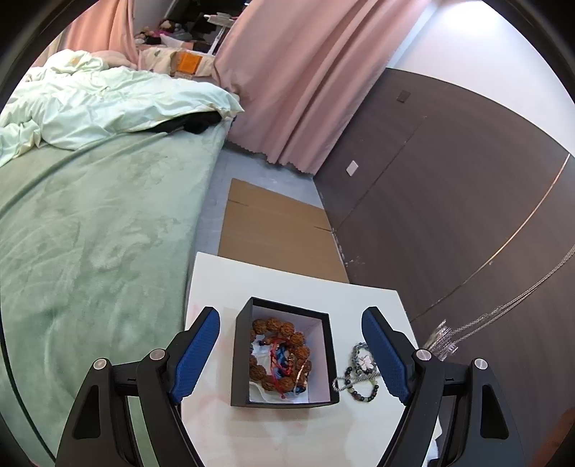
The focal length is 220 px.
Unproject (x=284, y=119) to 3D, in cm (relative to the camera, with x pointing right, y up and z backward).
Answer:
(-3.0, 90.2, -133.8)

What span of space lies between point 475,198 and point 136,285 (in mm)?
982

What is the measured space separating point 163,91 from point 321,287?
0.800 m

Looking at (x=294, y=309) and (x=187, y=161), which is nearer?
(x=294, y=309)

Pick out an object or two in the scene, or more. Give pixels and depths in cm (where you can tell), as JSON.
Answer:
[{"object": "black square cardboard box", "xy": [284, 363], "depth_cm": 23.4}, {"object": "long silver chain", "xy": [503, 313]}, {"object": "white table", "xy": [252, 284], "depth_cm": 31.7}]

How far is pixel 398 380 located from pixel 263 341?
0.691 ft

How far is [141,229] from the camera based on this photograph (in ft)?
0.919

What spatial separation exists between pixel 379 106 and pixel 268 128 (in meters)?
0.799

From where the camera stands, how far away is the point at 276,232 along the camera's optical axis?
1139 mm

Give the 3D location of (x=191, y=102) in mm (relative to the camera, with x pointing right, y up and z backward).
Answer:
(-292, 443, -508)

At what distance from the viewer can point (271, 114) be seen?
4.316 ft

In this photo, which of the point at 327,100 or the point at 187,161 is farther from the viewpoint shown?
the point at 327,100

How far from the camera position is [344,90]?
1.212 meters

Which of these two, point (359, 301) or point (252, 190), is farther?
point (252, 190)

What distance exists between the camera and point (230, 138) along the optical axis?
1434 millimetres

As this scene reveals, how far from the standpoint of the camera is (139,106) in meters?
0.394

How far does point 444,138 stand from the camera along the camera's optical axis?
2.392ft

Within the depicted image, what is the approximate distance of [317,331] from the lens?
26.5 centimetres
